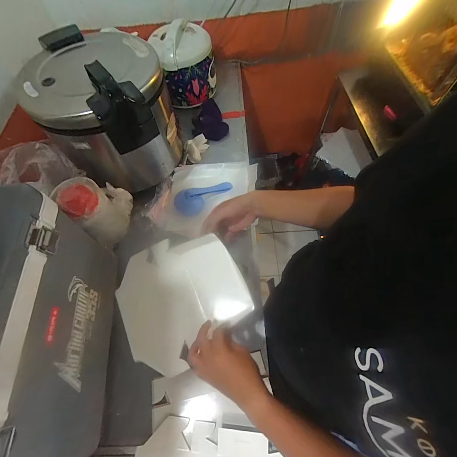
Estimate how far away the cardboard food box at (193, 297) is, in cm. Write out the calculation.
Endpoints: (126, 334), (242, 276)
True size ≈ 29.3 cm
Size in the image = sqrt((242 - 126)^2 + (334 - 276)^2) = 130 px
Focal length ≈ 240 px
Distance from the camera = focal length * true size / size in the image = 240 * 29.3 / 130 = 54.1 cm
